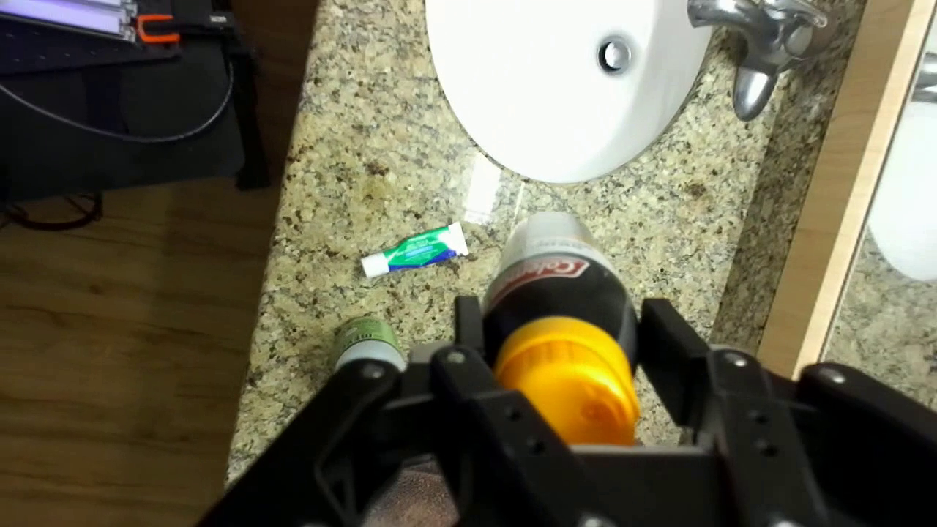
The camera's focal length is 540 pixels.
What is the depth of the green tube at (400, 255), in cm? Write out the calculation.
Real span ≈ 11.6 cm
Endpoints: (362, 266), (464, 238)
Span in pixels = sqrt((464 - 362)^2 + (266 - 238)^2) = 106 px
Depth = focal length * real span / span in pixels = 540 * 11.6 / 106 = 59.1 cm
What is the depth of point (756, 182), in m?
0.66
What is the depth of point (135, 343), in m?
1.32
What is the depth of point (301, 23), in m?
1.26
